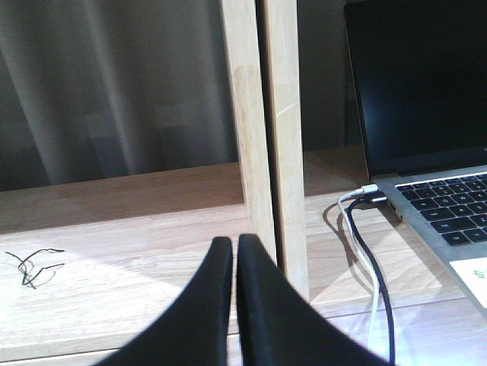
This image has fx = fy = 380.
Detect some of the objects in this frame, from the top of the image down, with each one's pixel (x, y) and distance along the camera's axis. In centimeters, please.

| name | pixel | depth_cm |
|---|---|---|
| wooden post | [279, 17] | 22.2 |
| wooden post | [240, 29] | 21.8 |
| gray laptop | [419, 67] | 46.2 |
| dark gray curtain | [97, 88] | 60.8 |
| dark gray curtain | [329, 113] | 63.5 |
| black cable | [28, 279] | 38.5 |

